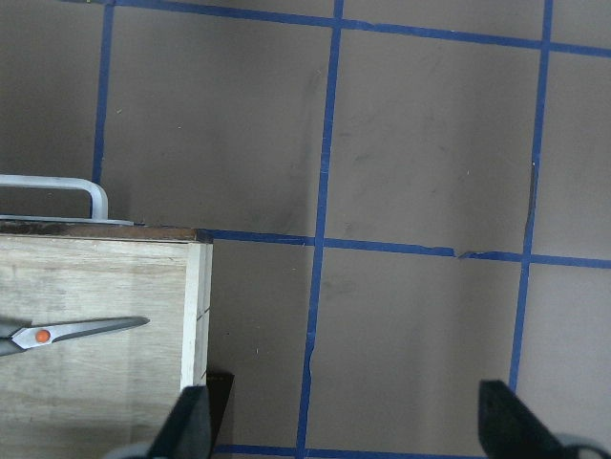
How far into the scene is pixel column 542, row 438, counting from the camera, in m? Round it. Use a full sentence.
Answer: The estimated depth of pixel column 542, row 438 from the camera is 0.11 meters.
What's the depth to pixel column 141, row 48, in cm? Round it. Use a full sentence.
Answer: The distance from the camera to pixel column 141, row 48 is 47 centimeters.
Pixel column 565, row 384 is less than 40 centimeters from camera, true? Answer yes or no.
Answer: no
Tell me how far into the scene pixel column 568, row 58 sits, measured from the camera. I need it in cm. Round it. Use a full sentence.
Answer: Pixel column 568, row 58 is at a depth of 50 centimeters.
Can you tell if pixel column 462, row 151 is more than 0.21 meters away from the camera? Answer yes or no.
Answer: yes
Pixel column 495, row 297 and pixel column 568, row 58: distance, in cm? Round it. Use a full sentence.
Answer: The 3D distance between pixel column 495, row 297 and pixel column 568, row 58 comes to 28 centimeters.
